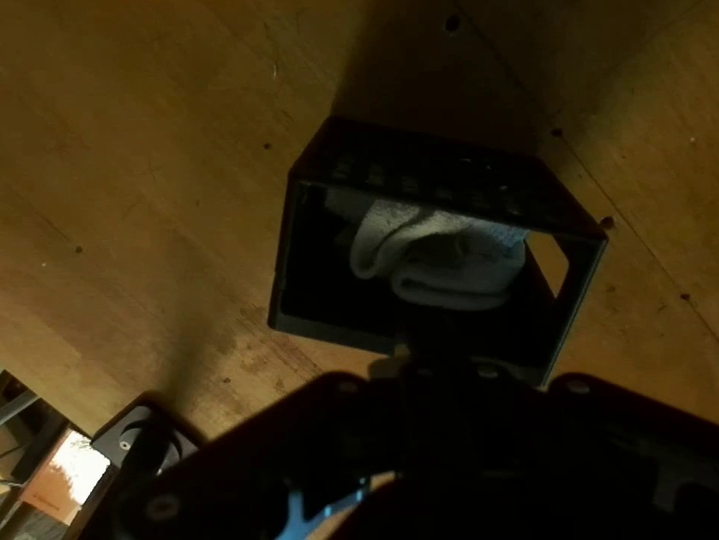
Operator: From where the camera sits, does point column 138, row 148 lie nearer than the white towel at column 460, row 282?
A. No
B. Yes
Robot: A.
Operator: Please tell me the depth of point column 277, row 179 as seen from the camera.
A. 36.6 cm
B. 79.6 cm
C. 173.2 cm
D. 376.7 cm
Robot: A.
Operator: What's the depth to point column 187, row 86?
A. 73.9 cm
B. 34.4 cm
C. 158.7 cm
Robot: B.
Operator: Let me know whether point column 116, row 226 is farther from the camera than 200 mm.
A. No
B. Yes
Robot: B.
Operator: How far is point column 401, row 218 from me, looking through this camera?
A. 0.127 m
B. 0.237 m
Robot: B.
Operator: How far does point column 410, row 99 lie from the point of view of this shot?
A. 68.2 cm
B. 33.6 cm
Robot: B.
